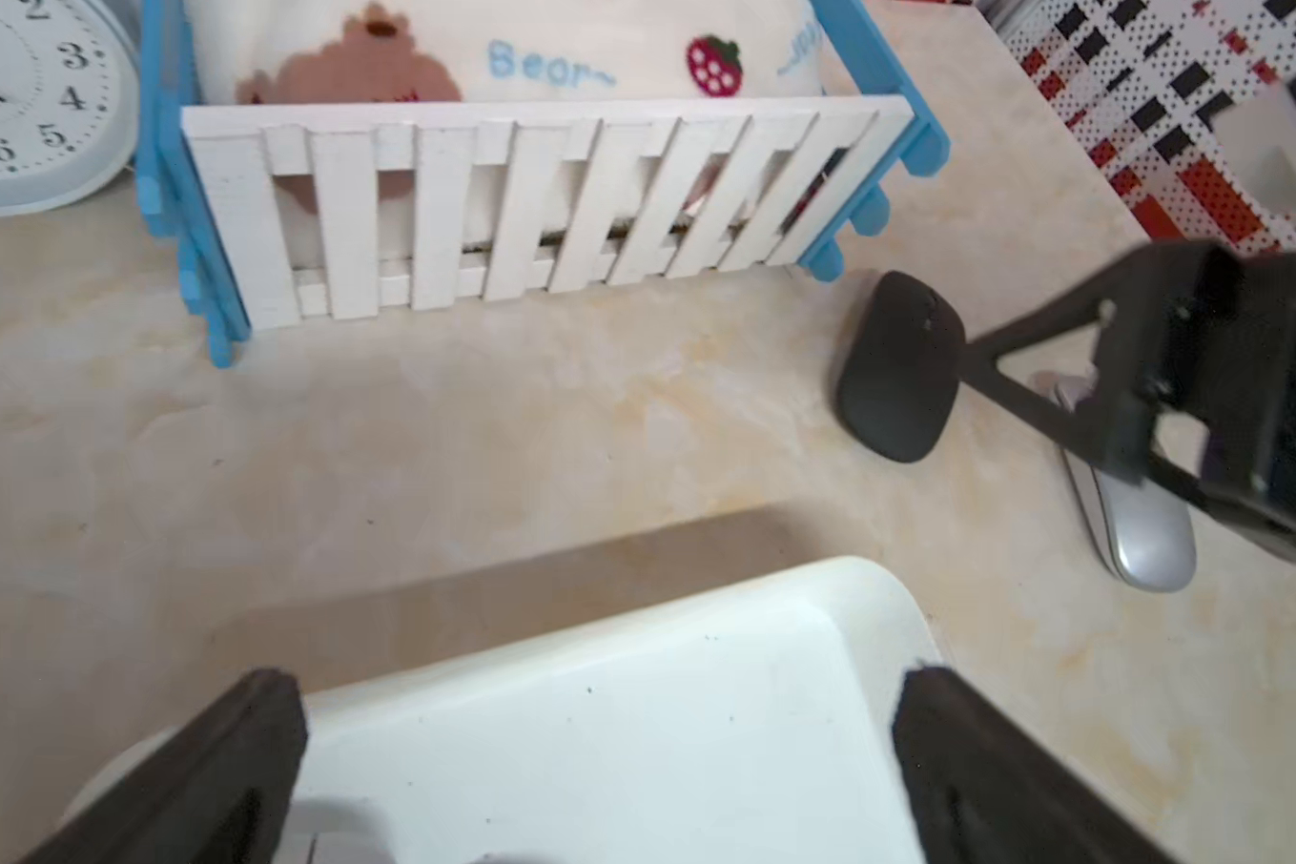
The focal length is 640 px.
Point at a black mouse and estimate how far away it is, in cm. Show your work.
Position in the image: (897, 384)
Edges: (851, 347), (957, 390)
Size in the image = sqrt((957 - 851)^2 + (390 - 347)^2) = 114 px
Actual size: about 6.1 cm
Distance = focal length * actual size / size in the image = 640 * 6.1 / 114 = 34.2 cm
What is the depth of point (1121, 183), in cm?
57.8
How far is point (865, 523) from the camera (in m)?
0.302
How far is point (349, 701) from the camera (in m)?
0.190
